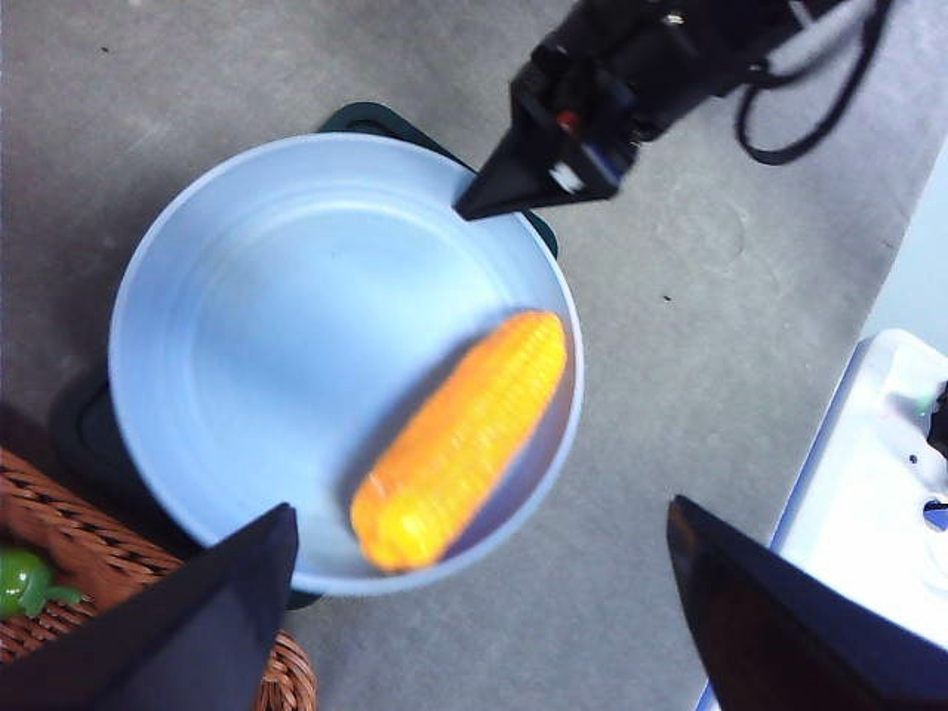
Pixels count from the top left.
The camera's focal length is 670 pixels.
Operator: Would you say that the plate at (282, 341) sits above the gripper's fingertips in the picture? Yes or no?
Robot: Yes.
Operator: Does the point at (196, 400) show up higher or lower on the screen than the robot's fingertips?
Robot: Higher.
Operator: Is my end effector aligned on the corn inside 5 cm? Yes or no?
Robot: no
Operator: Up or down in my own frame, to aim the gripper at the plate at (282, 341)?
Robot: Down.
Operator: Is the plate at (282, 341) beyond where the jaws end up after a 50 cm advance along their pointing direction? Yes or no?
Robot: no
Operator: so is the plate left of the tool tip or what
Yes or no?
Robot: yes
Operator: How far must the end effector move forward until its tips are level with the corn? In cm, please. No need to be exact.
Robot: 17 cm forward.
